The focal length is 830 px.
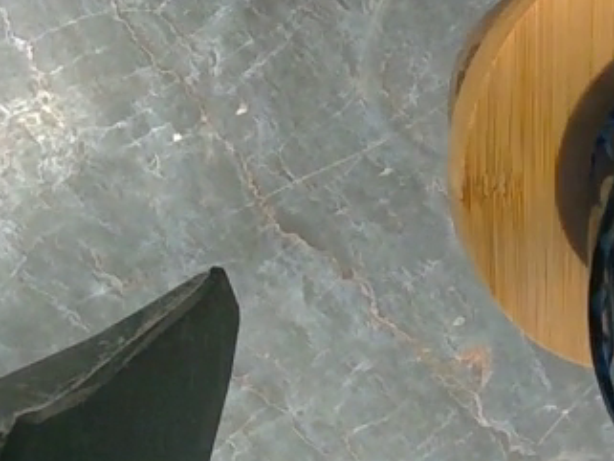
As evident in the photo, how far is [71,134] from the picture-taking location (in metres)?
0.292

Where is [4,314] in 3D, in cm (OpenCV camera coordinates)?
(-10.2, 2.9, 31.0)

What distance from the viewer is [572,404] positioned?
36.0cm

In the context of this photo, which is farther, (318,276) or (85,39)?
(318,276)

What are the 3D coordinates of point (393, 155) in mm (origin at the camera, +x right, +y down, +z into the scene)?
(33, -28, 309)

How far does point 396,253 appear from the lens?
0.323 meters

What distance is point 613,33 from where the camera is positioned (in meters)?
0.153

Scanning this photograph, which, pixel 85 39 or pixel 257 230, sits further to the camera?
pixel 257 230

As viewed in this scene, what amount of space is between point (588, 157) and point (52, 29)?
18.8 centimetres

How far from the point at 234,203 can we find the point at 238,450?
103 mm

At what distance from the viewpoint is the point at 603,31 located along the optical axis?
15.3 centimetres

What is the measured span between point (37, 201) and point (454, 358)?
170 mm

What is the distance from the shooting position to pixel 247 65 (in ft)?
0.956

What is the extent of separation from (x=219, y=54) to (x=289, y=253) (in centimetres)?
7.8

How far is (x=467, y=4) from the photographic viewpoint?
29.3 centimetres

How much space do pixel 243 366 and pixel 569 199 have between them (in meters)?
0.192

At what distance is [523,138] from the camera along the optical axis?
0.521 ft

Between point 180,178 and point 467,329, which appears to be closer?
point 180,178

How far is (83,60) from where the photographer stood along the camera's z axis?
0.284 meters

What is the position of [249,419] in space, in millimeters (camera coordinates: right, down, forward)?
(-21, 74, 338)

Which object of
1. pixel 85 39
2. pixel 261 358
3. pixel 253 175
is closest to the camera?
pixel 85 39

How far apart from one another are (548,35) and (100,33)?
173mm

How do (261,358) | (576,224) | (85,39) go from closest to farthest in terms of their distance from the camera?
(576,224) → (85,39) → (261,358)
